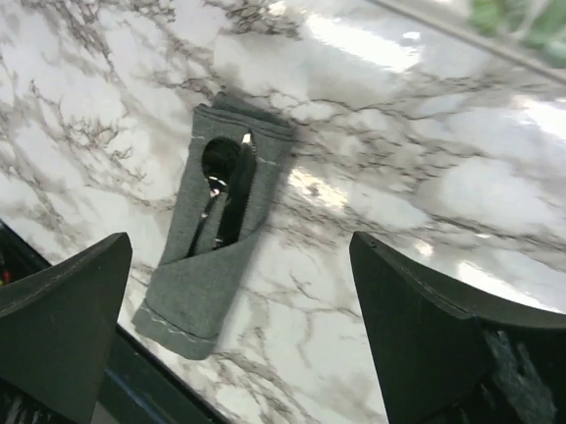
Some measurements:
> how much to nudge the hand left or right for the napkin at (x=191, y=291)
5.2 centimeters to the left
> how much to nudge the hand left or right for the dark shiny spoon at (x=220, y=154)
2.1 centimeters to the left
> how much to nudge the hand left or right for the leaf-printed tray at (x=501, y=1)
15.2 centimeters to the right
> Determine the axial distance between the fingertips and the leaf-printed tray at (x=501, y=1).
around 14.7 centimeters
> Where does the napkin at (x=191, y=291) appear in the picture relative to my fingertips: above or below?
below
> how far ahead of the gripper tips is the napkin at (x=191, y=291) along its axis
around 7.9 centimeters
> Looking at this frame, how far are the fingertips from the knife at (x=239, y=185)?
around 16.9 centimeters
